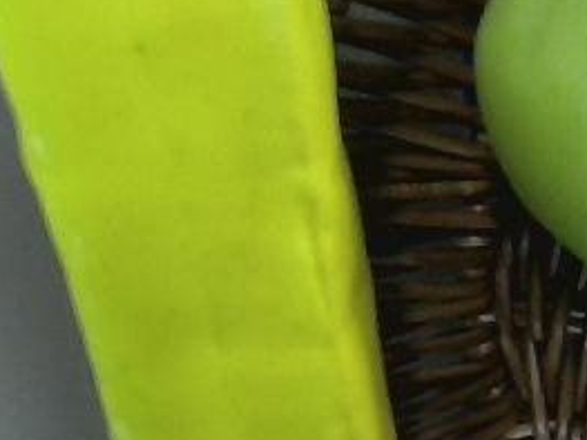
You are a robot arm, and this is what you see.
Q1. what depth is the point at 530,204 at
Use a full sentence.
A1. In this image, the depth of the point at 530,204 is roughly 13.6cm.

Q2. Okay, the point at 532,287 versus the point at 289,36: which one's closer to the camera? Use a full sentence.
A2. When the point at 532,287 and the point at 289,36 are compared by distance to the camera, the closer is the point at 289,36.

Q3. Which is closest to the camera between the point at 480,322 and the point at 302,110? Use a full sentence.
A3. The nearer to the camera, of the point at 480,322 and the point at 302,110, is the point at 302,110.

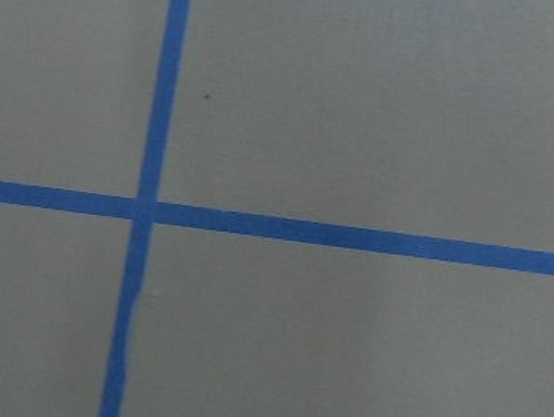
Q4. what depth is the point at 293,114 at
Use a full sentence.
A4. In this image, the depth of the point at 293,114 is roughly 33.0cm.

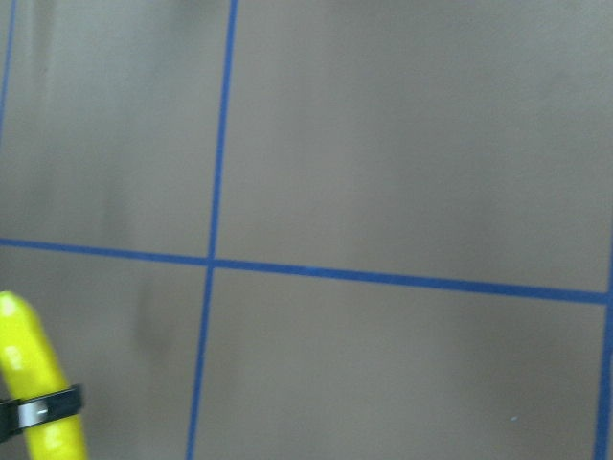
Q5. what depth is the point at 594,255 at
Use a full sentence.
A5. In this image, the depth of the point at 594,255 is roughly 37.0cm.

